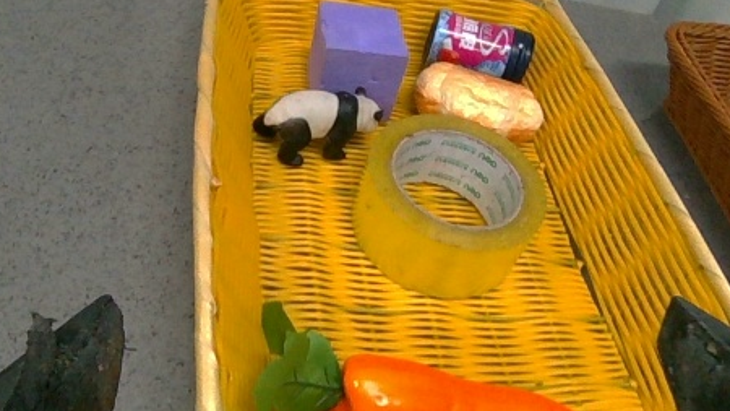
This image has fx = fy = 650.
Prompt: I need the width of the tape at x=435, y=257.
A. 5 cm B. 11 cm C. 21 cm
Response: B

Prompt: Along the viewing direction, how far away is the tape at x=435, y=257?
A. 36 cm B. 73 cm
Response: A

